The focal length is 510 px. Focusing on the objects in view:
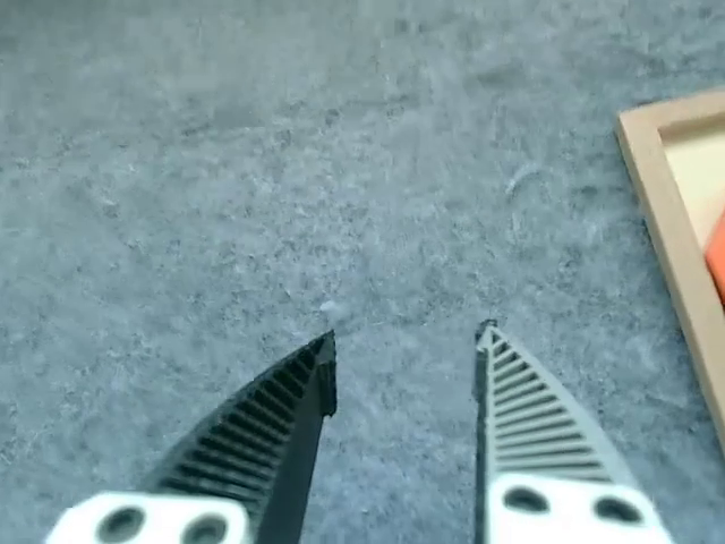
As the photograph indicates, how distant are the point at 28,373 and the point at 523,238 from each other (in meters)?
0.21

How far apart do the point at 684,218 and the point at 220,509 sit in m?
0.16

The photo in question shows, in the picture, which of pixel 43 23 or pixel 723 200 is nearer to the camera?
pixel 723 200

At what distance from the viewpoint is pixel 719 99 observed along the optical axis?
170 mm

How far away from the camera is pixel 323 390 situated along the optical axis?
121mm

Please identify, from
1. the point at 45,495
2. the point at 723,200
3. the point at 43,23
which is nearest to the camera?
the point at 723,200

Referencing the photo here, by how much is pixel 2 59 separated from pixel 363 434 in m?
0.29

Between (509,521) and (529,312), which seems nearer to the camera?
(509,521)

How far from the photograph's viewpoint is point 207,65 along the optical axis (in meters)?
0.24

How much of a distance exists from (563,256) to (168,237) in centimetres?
16.1

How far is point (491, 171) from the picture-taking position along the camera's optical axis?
19.2 centimetres

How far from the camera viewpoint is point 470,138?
19.8cm

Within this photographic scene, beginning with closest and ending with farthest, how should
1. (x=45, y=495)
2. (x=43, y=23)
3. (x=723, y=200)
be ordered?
(x=723, y=200), (x=45, y=495), (x=43, y=23)

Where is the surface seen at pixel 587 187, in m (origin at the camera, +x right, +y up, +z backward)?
(0.079, 0.030, -0.181)

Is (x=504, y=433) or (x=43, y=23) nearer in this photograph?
(x=504, y=433)

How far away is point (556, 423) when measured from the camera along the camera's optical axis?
9.2cm

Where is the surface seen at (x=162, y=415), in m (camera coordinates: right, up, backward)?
(-0.078, -0.056, -0.201)

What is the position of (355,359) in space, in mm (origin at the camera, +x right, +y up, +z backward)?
(-2, -31, -186)

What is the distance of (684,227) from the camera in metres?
0.16

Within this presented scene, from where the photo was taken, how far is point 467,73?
206 millimetres

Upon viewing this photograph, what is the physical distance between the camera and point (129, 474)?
0.20m

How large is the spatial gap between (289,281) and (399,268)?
1.72 inches

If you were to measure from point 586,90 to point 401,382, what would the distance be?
0.419 feet
